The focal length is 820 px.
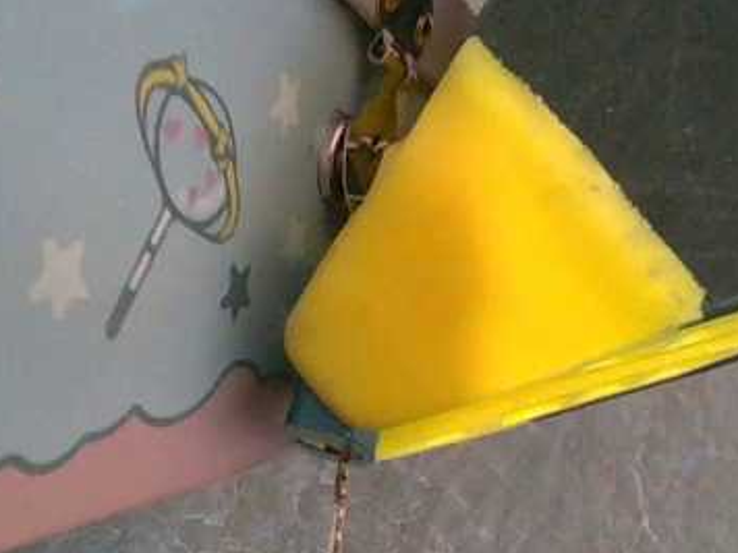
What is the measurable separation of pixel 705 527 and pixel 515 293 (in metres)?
0.394

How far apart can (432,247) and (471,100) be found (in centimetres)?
1.6

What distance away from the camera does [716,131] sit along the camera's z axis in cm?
8.5

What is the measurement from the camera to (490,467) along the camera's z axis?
1.083 feet

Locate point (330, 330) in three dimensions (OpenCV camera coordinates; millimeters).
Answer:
(-5, 6, 96)

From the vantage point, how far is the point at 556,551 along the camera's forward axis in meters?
0.326

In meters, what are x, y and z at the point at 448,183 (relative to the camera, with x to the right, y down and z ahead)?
(0.008, -0.010, 0.088)

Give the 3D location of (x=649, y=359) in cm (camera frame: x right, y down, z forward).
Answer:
(2.7, 0.8, 8.2)

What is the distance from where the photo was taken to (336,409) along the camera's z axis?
0.319 feet

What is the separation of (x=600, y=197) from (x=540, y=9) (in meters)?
0.021

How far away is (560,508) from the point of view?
345 mm

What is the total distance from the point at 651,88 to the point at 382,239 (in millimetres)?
31

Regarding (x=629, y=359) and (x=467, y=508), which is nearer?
(x=629, y=359)

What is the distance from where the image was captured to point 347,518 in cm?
26.1

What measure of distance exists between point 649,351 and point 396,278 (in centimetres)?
2.7

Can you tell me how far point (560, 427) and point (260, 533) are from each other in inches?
7.62

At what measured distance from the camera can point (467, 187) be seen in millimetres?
87

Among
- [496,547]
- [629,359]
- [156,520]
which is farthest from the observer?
[496,547]

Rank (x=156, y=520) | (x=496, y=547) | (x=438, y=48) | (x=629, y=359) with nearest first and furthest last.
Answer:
1. (x=629, y=359)
2. (x=438, y=48)
3. (x=156, y=520)
4. (x=496, y=547)

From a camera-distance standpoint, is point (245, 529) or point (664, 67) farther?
point (245, 529)

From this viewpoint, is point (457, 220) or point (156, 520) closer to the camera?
point (457, 220)

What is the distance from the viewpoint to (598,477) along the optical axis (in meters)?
0.381

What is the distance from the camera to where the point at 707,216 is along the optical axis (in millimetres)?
83
